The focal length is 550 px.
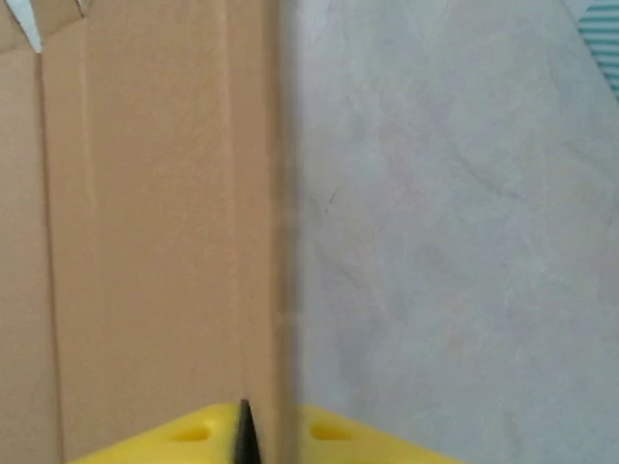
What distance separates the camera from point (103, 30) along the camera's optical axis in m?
0.21

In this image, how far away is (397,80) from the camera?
45.8 cm

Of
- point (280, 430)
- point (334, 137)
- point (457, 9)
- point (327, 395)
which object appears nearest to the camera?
point (280, 430)

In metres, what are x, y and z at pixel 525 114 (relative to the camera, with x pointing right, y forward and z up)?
(0.171, 0.457, 0.094)

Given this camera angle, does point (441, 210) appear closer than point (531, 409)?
No

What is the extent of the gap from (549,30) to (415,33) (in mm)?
118

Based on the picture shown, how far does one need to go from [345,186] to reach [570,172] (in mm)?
174

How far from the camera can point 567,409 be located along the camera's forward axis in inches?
14.31

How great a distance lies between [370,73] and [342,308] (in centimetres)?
20.2

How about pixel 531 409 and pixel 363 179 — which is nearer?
pixel 531 409

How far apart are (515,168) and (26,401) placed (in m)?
0.37

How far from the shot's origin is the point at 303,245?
389 millimetres

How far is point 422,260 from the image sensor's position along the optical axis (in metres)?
0.40

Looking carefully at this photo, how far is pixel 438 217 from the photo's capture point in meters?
0.41

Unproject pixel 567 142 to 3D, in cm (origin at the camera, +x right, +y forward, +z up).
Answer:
(20.0, 45.0, 7.0)

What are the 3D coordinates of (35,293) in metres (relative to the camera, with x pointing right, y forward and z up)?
(-0.146, 0.283, -0.033)

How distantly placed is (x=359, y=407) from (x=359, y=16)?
32.6 centimetres

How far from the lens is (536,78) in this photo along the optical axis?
474 millimetres

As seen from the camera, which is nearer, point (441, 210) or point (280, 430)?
point (280, 430)

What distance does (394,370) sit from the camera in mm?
361

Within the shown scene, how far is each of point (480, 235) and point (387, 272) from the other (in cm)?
7.5

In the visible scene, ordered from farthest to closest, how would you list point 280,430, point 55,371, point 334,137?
point 334,137, point 55,371, point 280,430

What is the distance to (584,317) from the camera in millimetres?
391
